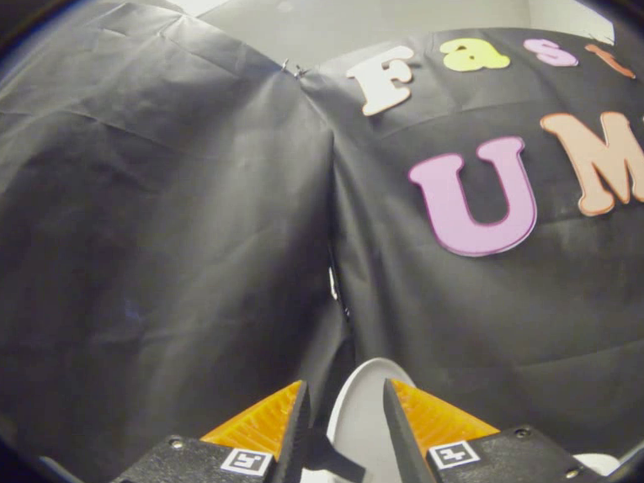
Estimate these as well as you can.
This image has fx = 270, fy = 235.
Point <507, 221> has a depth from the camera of 19 inches.
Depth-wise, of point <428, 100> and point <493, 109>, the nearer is point <493, 109>.
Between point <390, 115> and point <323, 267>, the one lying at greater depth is point <390, 115>.
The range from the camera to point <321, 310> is 21 inches.
